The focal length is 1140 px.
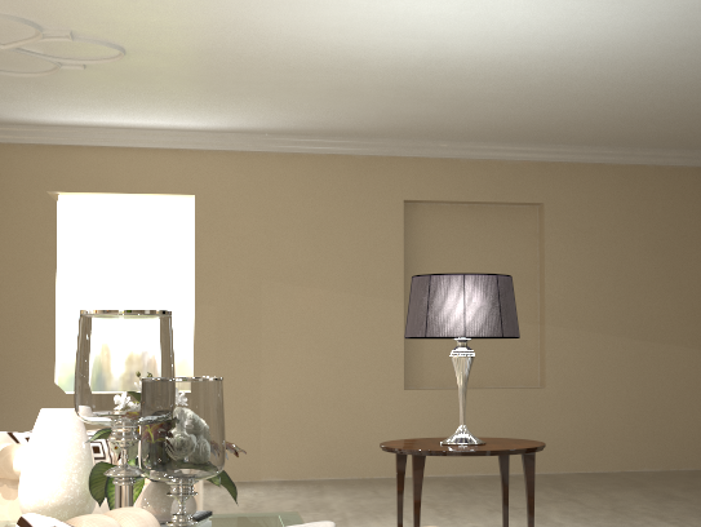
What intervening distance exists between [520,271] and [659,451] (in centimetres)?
165

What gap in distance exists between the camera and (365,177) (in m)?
8.05

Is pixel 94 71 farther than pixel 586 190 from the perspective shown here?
No

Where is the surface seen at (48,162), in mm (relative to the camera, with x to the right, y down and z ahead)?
(-2000, -671, 7798)

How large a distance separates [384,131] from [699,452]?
10.8 ft

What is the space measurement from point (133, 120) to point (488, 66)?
8.68 ft

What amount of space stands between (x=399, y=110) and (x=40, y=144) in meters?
2.45

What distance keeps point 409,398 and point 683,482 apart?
1.94 meters

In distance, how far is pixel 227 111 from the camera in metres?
7.22

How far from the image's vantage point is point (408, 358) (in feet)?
26.7

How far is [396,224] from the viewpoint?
8.06m

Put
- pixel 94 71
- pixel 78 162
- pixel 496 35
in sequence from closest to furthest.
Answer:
pixel 496 35 → pixel 94 71 → pixel 78 162

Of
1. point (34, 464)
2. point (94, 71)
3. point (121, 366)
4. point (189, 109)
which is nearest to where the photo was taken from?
point (121, 366)

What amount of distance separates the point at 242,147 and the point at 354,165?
78 cm

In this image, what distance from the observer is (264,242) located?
26.0ft

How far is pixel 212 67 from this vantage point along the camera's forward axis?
611 centimetres

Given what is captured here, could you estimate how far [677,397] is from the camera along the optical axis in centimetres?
822

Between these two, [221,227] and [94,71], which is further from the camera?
[221,227]

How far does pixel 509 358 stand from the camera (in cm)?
823

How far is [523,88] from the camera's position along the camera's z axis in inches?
254

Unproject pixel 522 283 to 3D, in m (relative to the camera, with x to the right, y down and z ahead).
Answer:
(1.26, 0.15, 8.29)

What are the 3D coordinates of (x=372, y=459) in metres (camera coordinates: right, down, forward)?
(0.15, 1.36, 7.91)
